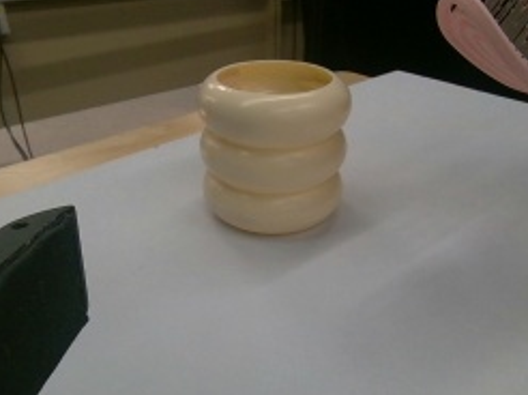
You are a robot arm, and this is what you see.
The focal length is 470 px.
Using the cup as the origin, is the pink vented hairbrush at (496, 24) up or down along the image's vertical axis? Up.
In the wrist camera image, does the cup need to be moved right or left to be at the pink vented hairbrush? Right.
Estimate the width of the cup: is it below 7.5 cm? No.
